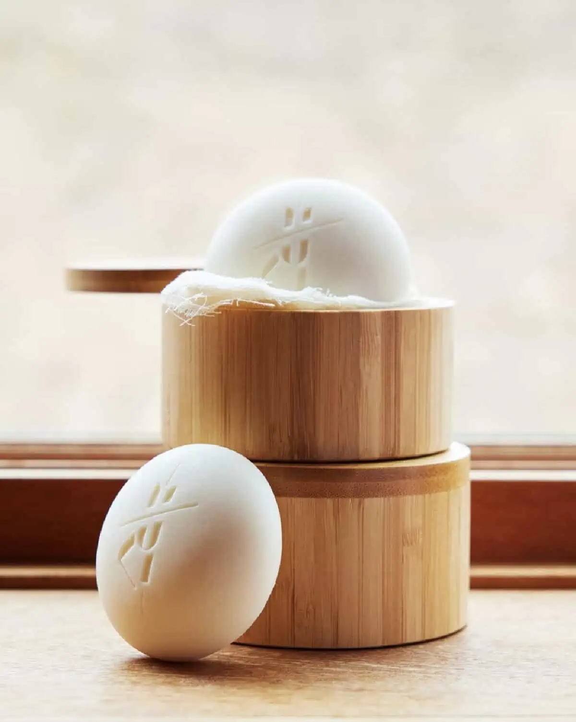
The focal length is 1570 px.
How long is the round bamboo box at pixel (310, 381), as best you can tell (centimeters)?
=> 8.9 centimeters
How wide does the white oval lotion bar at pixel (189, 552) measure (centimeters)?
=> 5.2 centimeters
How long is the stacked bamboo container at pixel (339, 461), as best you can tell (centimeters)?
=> 11.2 centimeters
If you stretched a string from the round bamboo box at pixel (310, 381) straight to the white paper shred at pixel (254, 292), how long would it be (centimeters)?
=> 3.2 centimeters
